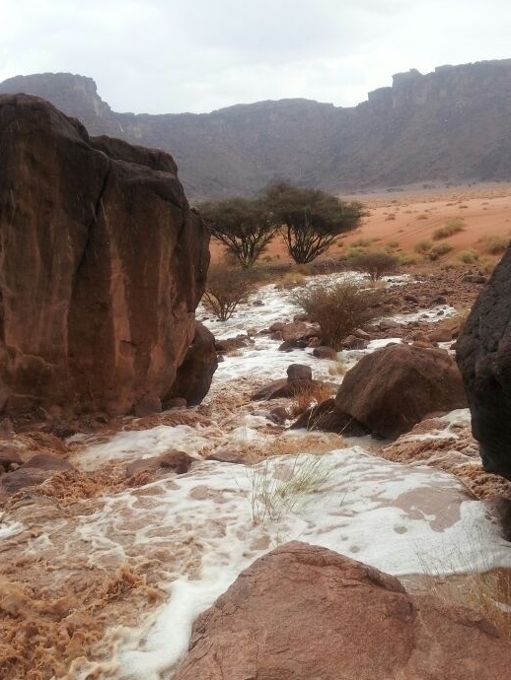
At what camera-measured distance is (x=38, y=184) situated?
600cm

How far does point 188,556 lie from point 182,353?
4.21 metres

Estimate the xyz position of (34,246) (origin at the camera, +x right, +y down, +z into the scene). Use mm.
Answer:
(-2078, -874, 6049)

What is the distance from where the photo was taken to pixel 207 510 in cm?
405

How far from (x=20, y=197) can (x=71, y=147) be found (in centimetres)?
72

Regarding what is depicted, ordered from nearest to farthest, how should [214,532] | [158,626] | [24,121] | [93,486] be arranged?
[158,626]
[214,532]
[93,486]
[24,121]

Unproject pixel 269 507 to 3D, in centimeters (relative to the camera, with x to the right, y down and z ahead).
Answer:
(9, 103, 396)

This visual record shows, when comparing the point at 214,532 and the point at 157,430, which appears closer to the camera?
the point at 214,532

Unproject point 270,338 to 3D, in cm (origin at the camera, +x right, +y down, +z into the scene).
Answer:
(29, -3, 1231)

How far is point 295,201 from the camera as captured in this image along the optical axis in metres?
23.9

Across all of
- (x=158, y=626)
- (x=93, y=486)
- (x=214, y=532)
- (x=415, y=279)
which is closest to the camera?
(x=158, y=626)

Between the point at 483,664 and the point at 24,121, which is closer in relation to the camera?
the point at 483,664

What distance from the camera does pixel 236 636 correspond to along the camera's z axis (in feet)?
6.92

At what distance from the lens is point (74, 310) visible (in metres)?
6.37

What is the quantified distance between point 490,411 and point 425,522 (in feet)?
3.43

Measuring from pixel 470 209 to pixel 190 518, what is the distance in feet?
109

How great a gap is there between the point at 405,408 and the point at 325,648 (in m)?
4.13

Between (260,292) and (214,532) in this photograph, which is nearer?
(214,532)

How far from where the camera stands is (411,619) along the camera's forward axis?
7.27ft

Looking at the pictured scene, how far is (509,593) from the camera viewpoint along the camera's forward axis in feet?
8.94

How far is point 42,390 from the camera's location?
629 cm

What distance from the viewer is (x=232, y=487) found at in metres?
4.43

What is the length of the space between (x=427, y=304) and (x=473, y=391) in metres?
11.6
